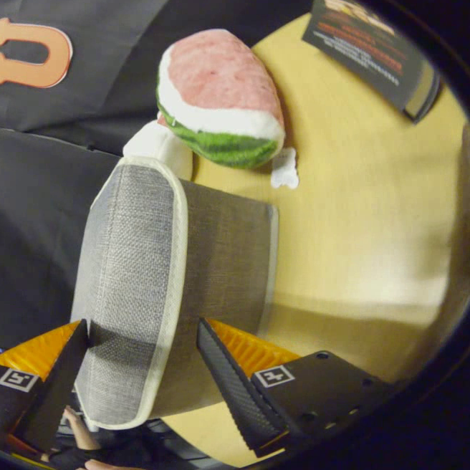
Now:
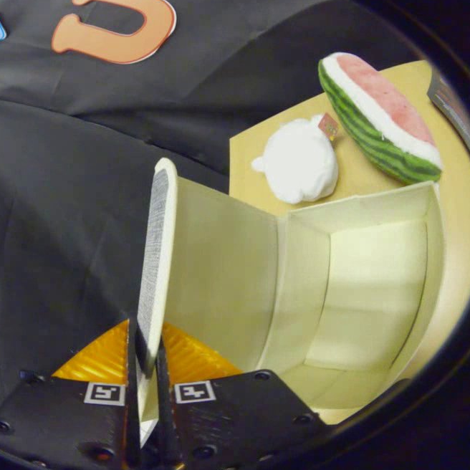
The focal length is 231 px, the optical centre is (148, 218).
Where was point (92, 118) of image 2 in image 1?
[40, 132]
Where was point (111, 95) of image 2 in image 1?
[48, 113]
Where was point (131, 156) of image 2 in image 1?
[77, 161]
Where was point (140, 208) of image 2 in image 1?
[85, 205]
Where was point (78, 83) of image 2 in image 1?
[21, 106]
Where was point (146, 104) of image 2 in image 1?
[76, 116]
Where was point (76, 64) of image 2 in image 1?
[14, 92]
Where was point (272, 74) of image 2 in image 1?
hidden
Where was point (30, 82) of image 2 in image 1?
out of view
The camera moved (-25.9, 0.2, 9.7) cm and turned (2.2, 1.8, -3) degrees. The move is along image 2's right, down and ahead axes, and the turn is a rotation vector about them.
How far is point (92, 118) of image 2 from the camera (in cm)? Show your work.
Match in image 1: (40, 132)
Lens distortion: too large to triangulate
Depth ~ 75.9 cm
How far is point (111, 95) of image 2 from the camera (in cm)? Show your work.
Match in image 1: (48, 113)
Lens distortion: too large to triangulate
Depth ~ 63.1 cm
